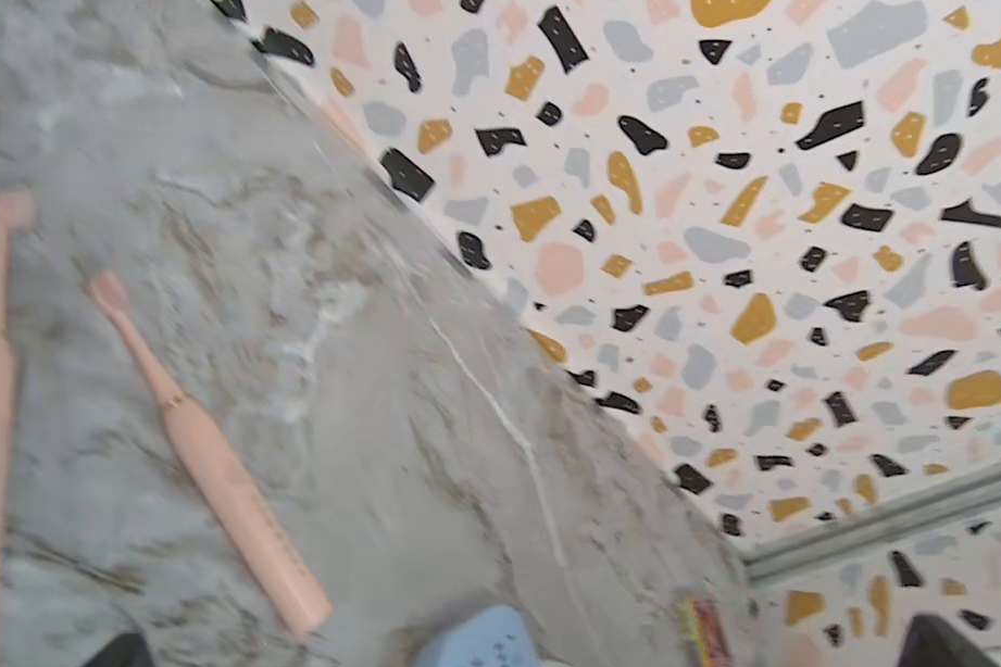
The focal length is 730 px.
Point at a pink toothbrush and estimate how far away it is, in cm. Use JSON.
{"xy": [207, 454], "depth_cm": 38.5}
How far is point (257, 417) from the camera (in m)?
0.44
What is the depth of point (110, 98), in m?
0.46
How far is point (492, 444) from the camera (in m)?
0.62
